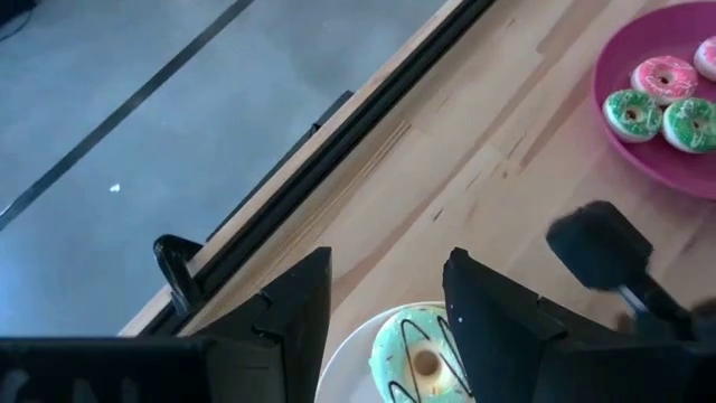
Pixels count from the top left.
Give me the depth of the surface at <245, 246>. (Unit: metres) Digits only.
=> 0.346
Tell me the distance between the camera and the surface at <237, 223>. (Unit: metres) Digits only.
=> 0.351
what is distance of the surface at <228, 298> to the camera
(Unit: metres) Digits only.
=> 0.340
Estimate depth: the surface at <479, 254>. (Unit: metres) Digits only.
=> 0.320
